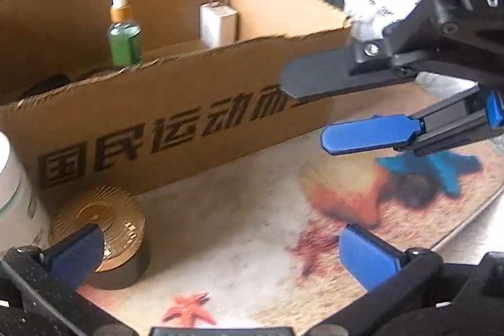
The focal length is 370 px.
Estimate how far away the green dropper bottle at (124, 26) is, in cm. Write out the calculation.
True span ≈ 3.4 cm
Edges: (108, 28), (140, 26)
Span in the image = √((140 − 108)² + (28 − 26)²) = 32 px
Depth = focal length × true span ÷ span in the image = 370 × 3.4 ÷ 32 = 39.3 cm
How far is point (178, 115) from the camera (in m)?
0.244
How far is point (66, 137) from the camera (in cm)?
21.0
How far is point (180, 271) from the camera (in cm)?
23.4
